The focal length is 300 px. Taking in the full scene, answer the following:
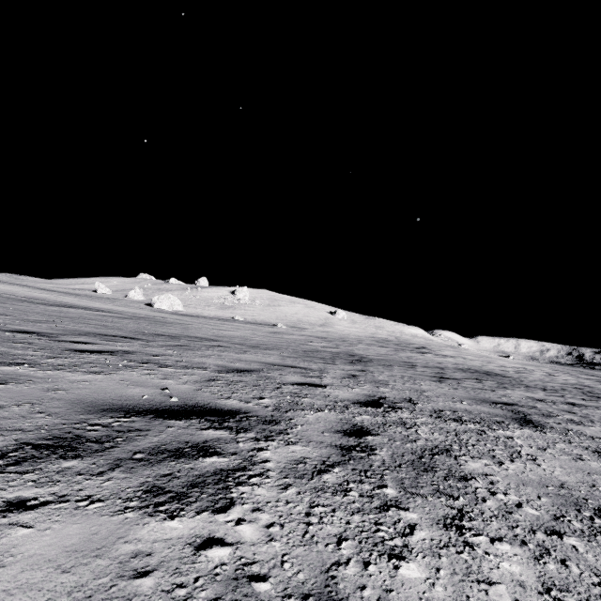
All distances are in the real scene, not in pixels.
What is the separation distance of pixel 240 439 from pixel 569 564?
1645 millimetres

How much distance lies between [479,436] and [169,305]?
140 ft

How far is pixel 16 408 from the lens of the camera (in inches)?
75.6

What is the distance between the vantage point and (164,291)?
67938 mm

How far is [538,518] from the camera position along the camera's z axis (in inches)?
58.9

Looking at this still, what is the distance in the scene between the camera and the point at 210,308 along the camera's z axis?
177 ft

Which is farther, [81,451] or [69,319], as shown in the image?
[69,319]

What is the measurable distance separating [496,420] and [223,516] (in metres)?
4.00

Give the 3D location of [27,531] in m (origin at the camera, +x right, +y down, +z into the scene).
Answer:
(-0.86, 0.73, 0.95)

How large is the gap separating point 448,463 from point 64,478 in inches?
87.0

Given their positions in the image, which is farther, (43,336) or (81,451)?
(43,336)

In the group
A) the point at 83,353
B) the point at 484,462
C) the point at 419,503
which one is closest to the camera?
the point at 419,503

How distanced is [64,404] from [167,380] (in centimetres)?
124

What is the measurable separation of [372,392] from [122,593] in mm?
4263

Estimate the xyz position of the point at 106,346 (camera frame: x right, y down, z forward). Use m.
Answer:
(-3.37, 0.81, 5.21)

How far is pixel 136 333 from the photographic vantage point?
27.9 feet

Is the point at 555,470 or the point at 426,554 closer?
the point at 426,554

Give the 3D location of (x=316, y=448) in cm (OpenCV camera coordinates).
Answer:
(11, 99, 201)

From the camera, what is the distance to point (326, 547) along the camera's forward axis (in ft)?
3.54

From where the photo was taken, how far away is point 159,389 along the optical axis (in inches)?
115

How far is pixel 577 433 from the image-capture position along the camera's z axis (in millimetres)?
3812

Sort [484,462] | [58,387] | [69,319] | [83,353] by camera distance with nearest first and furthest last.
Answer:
[484,462] < [58,387] < [83,353] < [69,319]

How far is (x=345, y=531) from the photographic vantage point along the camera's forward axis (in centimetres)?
118
